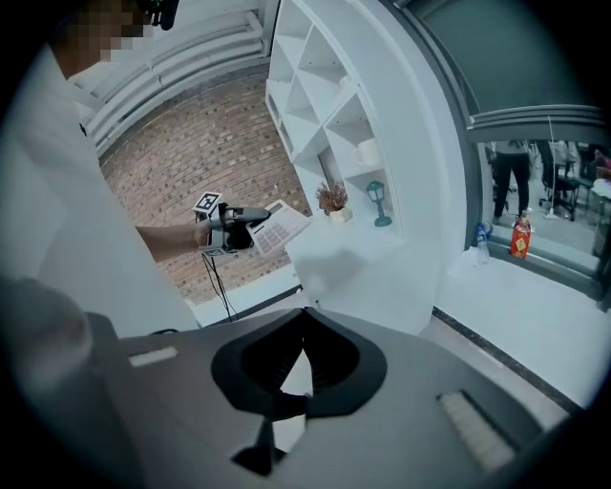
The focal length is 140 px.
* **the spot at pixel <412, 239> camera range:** 43.4 centimetres.
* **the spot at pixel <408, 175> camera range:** 37.0 centimetres.
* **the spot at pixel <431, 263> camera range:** 51.0 centimetres.
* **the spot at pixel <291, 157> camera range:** 112.4 centimetres.
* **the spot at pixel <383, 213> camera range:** 56.1 centimetres.
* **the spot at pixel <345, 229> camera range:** 72.1 centimetres.
